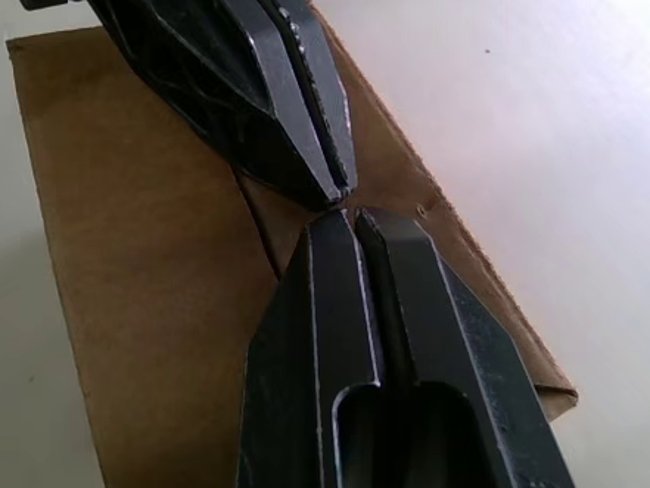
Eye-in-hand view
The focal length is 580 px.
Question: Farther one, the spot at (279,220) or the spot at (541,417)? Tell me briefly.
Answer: I think the spot at (279,220).

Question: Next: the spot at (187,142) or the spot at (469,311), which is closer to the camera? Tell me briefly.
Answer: The spot at (469,311) is nearer the lens.

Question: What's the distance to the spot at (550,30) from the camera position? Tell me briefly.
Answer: 25.5 cm or so.

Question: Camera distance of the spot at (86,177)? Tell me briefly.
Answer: It's 11.1 cm away.

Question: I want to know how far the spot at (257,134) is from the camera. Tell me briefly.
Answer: The depth is 9.6 cm.

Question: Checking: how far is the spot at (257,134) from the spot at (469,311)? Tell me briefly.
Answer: 4.6 cm or so.

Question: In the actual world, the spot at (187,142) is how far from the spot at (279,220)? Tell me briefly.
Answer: About 2.6 cm, straight-line.

